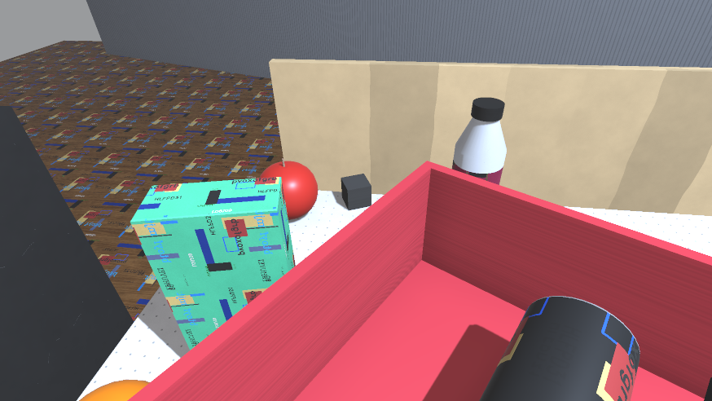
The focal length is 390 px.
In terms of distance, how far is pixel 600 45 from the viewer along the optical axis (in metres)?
2.360

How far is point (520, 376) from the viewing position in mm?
228

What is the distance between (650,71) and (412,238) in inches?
20.55

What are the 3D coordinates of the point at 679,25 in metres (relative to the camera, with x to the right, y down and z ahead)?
(1.798, -0.973, 2.153)

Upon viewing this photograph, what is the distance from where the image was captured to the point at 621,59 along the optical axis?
7.710ft

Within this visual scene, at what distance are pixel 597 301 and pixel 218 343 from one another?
290mm

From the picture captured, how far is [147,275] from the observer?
63.61 inches

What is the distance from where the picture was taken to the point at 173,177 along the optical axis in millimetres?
2237

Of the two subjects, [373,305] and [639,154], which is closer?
[373,305]

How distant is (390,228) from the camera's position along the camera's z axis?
0.334 meters

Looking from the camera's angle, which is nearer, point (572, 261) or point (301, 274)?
point (301, 274)

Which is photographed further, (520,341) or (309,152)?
(309,152)

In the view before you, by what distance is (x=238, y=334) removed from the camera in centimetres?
22.2

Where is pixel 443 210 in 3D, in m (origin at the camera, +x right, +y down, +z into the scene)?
(0.084, 0.010, 0.372)

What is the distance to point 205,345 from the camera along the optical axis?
0.213m

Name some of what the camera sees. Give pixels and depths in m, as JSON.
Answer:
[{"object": "cube", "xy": [356, 191], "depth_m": 0.493}, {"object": "box", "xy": [214, 247], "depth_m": 0.241}]

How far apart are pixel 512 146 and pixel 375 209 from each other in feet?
1.640

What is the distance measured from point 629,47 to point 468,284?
2631mm
